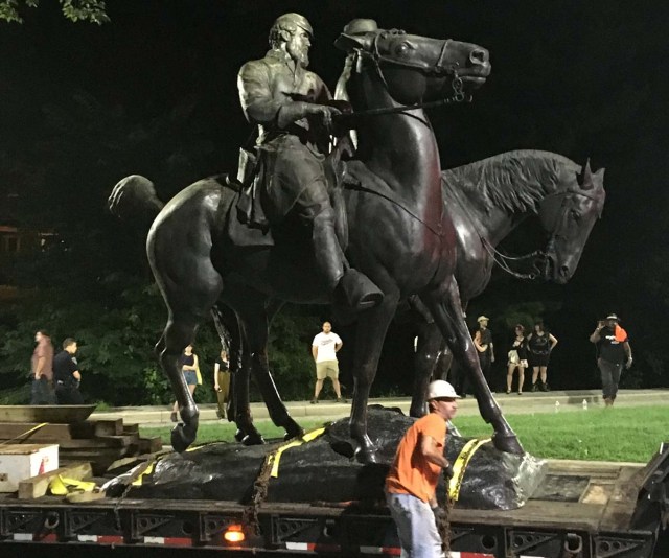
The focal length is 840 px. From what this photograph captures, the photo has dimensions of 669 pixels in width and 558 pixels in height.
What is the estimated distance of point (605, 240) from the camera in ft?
75.8

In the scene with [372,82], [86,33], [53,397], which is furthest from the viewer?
[86,33]

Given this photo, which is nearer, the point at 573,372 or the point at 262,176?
the point at 262,176

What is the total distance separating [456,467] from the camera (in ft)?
17.3

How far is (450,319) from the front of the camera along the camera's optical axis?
20.0 ft

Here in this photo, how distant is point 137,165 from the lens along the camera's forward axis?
2045cm

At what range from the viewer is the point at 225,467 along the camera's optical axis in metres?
5.90

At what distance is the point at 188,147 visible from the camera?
67.4ft

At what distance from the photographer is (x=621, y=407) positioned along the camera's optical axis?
51.4 ft

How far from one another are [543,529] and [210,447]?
2.75m

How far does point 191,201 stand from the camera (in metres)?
6.24

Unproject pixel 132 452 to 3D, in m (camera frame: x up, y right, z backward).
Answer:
(-1.55, -1.81, -7.54)

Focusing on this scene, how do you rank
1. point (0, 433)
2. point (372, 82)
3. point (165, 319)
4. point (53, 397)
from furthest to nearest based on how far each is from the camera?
point (165, 319) → point (53, 397) → point (0, 433) → point (372, 82)

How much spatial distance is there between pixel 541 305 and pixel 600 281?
3.13 metres

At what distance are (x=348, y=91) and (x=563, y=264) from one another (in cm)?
332

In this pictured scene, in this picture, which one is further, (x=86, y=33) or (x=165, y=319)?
(x=86, y=33)

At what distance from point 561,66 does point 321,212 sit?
19.5 metres

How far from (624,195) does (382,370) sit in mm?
8452

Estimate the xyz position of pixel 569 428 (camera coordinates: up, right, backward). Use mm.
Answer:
(-2047, 3203, -11523)

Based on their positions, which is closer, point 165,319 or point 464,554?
point 464,554

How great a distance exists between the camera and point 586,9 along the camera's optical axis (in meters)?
23.7

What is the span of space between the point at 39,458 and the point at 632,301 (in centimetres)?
1959

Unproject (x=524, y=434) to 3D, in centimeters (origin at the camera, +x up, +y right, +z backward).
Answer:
(-204, 249, -1110)
